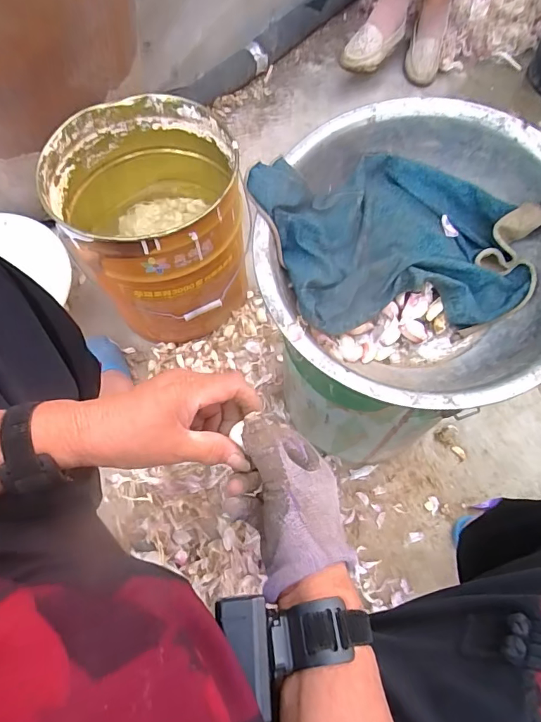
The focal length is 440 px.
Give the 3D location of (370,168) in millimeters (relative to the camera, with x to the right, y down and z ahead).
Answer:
(122, -233, 535)

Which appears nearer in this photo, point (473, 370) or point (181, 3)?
point (473, 370)

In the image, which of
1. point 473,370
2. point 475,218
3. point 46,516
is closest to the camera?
point 46,516

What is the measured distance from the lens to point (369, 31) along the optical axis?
1.17 metres

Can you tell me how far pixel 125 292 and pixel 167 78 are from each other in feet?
2.72

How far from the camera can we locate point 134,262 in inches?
26.01

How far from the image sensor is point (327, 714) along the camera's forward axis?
0.25 m

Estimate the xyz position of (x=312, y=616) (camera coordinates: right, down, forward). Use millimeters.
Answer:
(26, 162, 275)

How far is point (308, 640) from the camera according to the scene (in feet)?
0.88

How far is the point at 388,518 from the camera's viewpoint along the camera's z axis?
76.4 cm

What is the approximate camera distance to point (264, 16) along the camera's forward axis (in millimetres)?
1246

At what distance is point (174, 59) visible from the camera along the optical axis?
123.2cm

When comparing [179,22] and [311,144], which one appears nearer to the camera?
[311,144]

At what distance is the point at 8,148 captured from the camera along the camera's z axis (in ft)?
2.66

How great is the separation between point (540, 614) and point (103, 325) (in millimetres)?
898

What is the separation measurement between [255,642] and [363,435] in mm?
377

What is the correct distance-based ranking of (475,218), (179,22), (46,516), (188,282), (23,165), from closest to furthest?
(46,516) < (475,218) < (188,282) < (23,165) < (179,22)

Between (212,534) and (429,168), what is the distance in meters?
0.64

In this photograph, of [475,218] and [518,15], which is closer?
[475,218]

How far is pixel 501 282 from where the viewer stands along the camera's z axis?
514 millimetres

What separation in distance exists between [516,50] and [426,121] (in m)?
1.20

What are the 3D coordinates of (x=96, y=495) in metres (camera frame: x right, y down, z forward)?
(-0.145, 0.112, 0.366)

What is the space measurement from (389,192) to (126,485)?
25.36 inches
